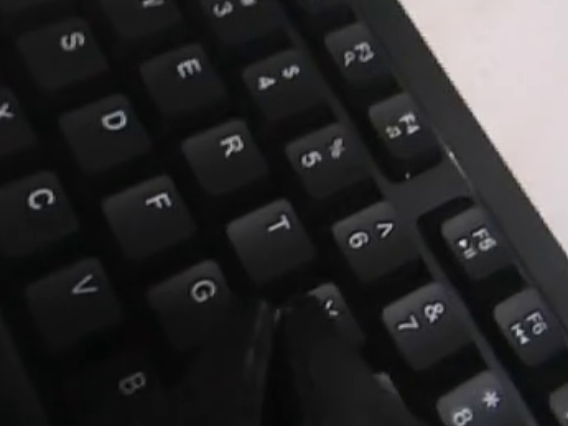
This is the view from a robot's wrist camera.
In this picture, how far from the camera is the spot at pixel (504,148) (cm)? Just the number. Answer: 20.8
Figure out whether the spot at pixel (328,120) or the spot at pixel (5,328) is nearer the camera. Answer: spot at pixel (5,328)
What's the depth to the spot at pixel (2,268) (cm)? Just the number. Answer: 14.5
